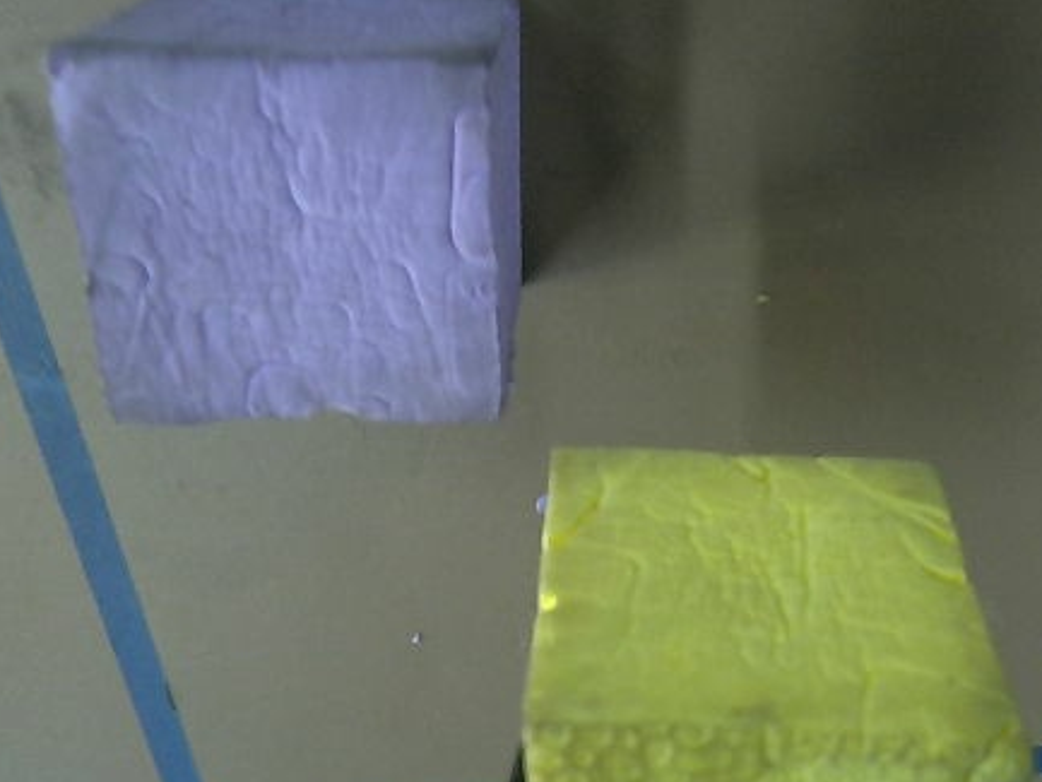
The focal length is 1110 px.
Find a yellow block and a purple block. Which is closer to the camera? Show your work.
Yellow block: pixel (776, 732), depth ≈ 11.9 cm
Purple block: pixel (294, 155), depth ≈ 14.8 cm
Compare the depths: 11.9 < 14.8
Closer: yellow block
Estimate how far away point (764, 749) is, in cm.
12.0
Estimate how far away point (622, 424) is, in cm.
23.9
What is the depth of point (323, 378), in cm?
16.2
